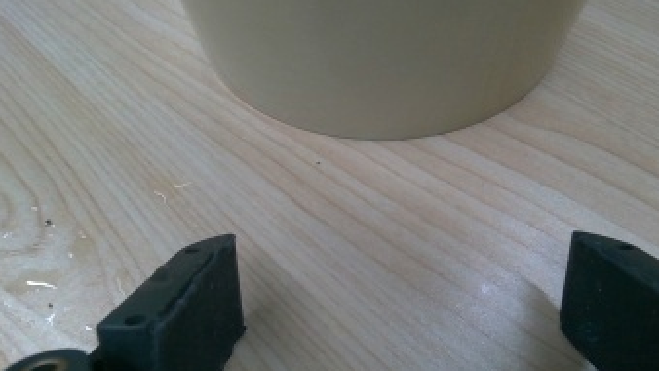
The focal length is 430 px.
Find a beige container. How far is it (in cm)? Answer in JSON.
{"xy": [359, 65], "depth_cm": 10.6}
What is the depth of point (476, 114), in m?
0.128
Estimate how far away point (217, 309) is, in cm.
7.4
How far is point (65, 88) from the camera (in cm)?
14.1
